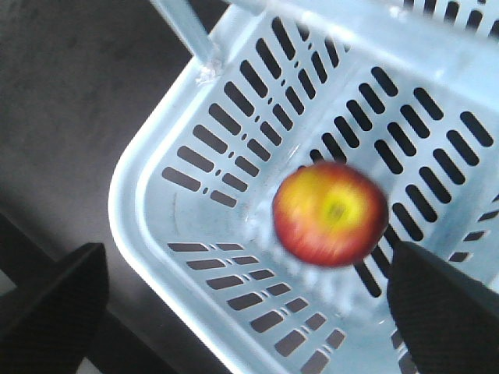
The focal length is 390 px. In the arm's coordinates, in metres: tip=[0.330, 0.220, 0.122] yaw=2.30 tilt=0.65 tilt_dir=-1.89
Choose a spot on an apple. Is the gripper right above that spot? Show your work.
Apple: pixel (330, 210)
Going straight down, the gripper lands at: (320, 260)
Error right in the picture ~ 0.006 m
Error up in the picture ~ 0.032 m
Picture right, in the arm's axes = (cos(yaw), sin(yaw)) = (cos(2.30), sin(2.30)) = (-0.666, 0.746)
Picture up, in the arm's axes = (-sin(yaw), cos(yaw)) = (-0.746, -0.666)
Move = error right * picture right + error up * picture up = 0.006 * (-0.666, 0.746) + 0.032 * (-0.746, -0.666) = (-0.028, -0.017) m
New position = tip + move = (0.330, 0.220) + (-0.028, -0.017) = (0.302, 0.203) m
Length of the move = sqrt((-0.028)**2 + (-0.017)**2) = 0.033 m
Lined up (within 0.02 m)? 0.033 >= 0.02, so no
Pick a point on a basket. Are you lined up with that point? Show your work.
Basket: pixel (398, 105)
Going straight down, the gripper lands at: (320, 260)
Error right in the picture ~ 0.054 m
Error up in the picture ~ 0.126 m
Picture right, in the arm's axes = (cos(yaw), sin(yaw)) = (cos(2.30), sin(2.30)) = (-0.666, 0.746)
Picture up, in the arm's axes = (-sin(yaw), cos(yaw)) = (-0.746, -0.666)
Move = error right * picture right + error up * picture up = 0.054 * (-0.666, 0.746) + 0.126 * (-0.746, -0.666) = (-0.130, -0.044) m
New position = tip + move = (0.330, 0.220) + (-0.130, -0.044) = (0.200, 0.176) m
Length of the move = sqrt((-0.130)**2 + (-0.044)**2) = 0.137 m
Lined up (within 0.02 m)? 0.137 >= 0.02, so no
